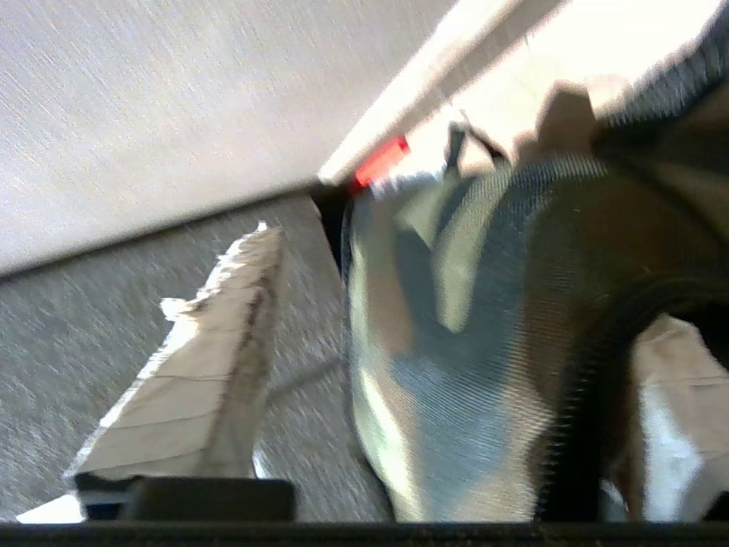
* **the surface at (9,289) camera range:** 60.9 centimeters
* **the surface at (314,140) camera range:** 51.0 centimeters
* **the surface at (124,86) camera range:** 26.3 centimeters
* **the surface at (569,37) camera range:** 33.2 centimeters
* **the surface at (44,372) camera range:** 60.9 centimeters
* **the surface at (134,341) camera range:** 63.4 centimeters
